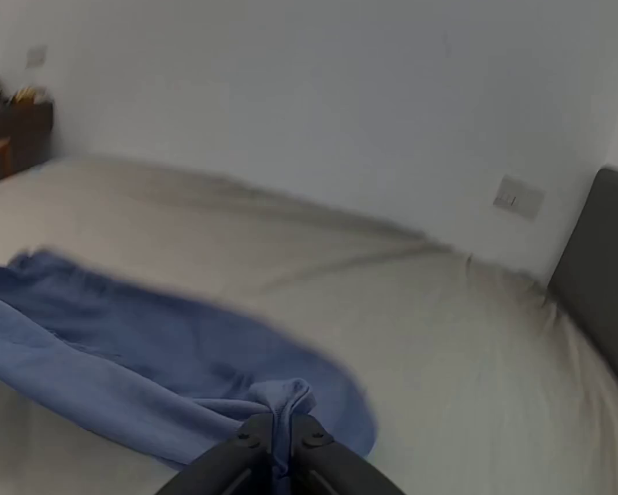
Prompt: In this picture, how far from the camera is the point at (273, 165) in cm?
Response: 114.3 cm

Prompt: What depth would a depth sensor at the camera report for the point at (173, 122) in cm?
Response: 114.7 cm

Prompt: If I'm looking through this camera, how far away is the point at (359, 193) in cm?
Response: 112.1 cm

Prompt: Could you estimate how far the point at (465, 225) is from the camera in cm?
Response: 107.9 cm

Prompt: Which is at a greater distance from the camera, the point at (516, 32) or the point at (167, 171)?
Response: The point at (167, 171)

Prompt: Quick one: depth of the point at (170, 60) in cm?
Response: 104.8 cm

